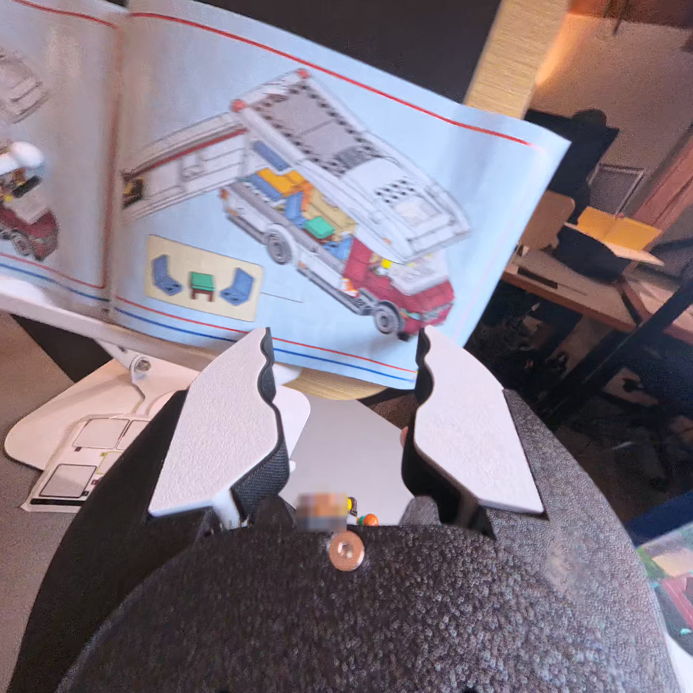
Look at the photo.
Which of the point at x=431, y=418 and the point at x=172, y=161 is the camera farther from? Answer: the point at x=172, y=161
Identify whichever of the point at x=92, y=152 and the point at x=9, y=256 lies farther from the camera. Answer: the point at x=9, y=256
Which is nearer to the camera, would you say: the point at x=597, y=90 or the point at x=34, y=300? Answer: the point at x=34, y=300
